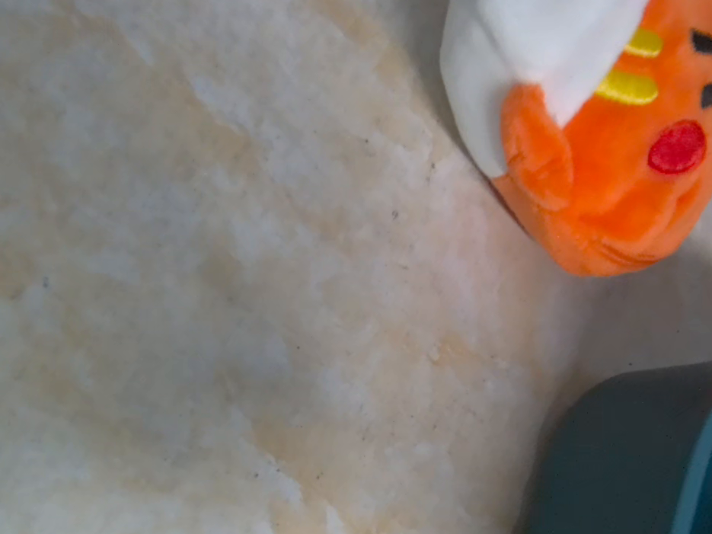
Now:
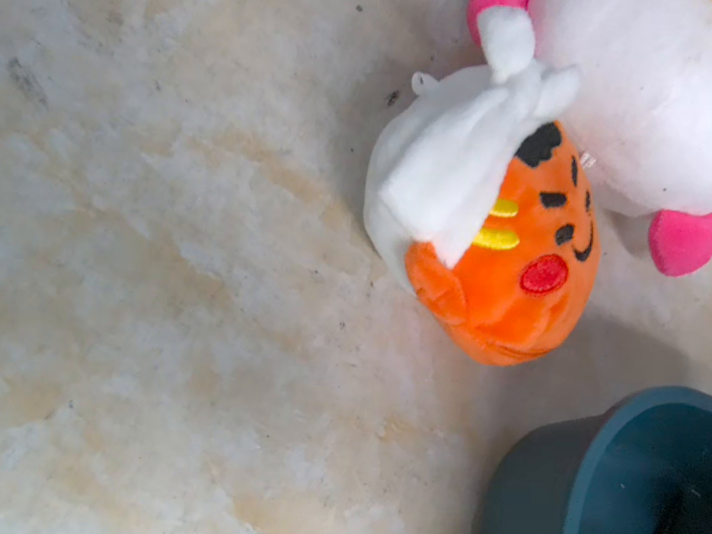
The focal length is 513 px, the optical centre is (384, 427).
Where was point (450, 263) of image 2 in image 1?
[562, 119]
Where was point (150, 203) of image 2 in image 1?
[155, 17]
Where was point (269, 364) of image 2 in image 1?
[304, 255]
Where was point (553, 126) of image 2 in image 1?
out of view
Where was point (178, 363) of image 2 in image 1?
[188, 242]
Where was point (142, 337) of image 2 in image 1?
[142, 201]
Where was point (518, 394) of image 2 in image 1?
[592, 323]
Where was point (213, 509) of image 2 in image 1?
[228, 433]
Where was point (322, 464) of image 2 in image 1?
[362, 387]
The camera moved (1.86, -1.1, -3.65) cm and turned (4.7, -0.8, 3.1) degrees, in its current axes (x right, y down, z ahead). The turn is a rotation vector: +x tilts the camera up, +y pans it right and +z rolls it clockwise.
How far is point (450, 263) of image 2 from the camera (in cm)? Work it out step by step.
In image 1: (562, 119)
Lens distortion: small, but non-square pixels can throw off triangulation
Estimated depth ≈ 16.0 cm
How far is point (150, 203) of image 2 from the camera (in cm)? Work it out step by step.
In image 1: (155, 17)
Lens distortion: small, but non-square pixels can throw off triangulation
Estimated depth ≈ 17.2 cm
